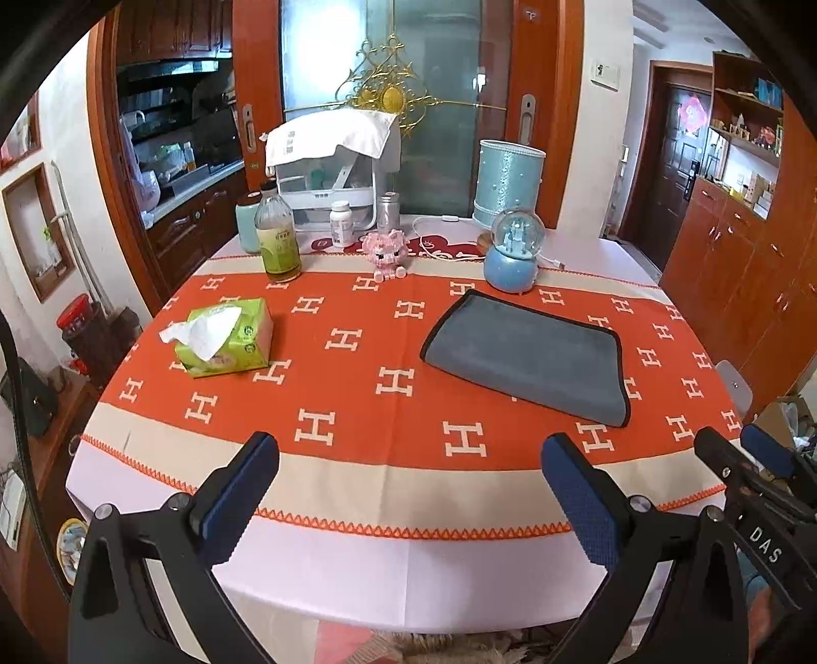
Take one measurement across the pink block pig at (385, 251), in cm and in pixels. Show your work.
Real size ~ 8.6 cm
Endpoints: (381, 232), (391, 278)
Size in pixels = sqrt((391 - 381)**2 + (278 - 232)**2) = 47 px
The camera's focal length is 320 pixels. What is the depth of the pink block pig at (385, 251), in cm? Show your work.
Depth = focal length * real size / size in pixels = 320 * 8.6 / 47 = 58.6 cm
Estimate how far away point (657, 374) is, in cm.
40.5
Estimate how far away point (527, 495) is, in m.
0.290
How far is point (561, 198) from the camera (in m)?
0.747
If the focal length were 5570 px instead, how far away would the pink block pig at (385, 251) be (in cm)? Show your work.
Depth = focal length * real size / size in pixels = 5570 * 8.6 / 47 = 1019.2 cm
